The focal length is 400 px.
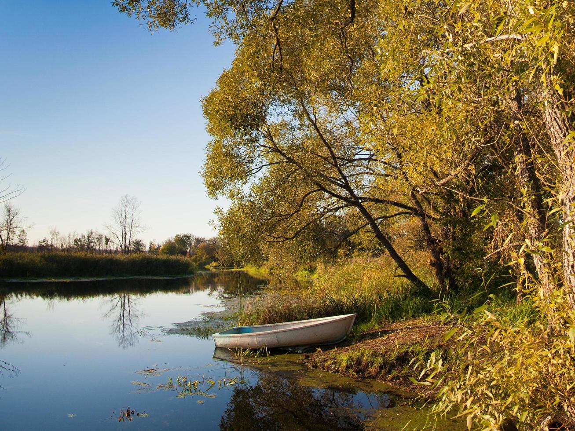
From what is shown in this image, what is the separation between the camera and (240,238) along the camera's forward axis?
11.1 m

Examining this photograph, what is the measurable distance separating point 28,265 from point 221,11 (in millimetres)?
30635

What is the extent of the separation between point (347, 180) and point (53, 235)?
5984 centimetres

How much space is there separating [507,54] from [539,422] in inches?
127

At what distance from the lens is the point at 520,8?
294 cm

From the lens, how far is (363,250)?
1973 centimetres

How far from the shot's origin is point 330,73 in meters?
10.2

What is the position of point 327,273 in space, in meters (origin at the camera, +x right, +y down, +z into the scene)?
(1.73, 2.51, 17.38)

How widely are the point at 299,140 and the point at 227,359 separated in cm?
641

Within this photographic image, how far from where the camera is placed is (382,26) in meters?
10.5

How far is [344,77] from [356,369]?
7028 mm

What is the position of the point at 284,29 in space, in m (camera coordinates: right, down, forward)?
(-0.06, -3.60, 7.81)

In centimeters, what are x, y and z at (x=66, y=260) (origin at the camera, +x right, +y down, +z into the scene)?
(-1775, 362, 3279)

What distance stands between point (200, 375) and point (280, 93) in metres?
7.29

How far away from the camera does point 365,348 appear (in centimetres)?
792

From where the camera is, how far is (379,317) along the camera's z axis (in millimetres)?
9903

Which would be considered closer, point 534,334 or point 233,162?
point 534,334

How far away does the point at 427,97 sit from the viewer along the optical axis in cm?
450

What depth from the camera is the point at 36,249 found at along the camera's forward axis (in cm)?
4596

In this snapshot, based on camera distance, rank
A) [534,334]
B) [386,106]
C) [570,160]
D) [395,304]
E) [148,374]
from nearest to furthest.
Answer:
[570,160]
[534,334]
[386,106]
[148,374]
[395,304]

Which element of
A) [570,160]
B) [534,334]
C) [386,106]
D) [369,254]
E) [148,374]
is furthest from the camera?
[369,254]

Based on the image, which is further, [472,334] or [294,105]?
[294,105]

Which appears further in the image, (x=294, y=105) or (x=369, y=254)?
(x=369, y=254)
